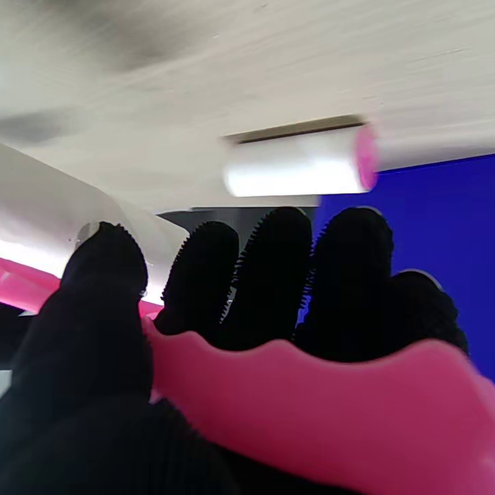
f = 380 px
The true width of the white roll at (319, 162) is 41 millimetres.
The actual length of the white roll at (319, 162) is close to 109 millimetres.
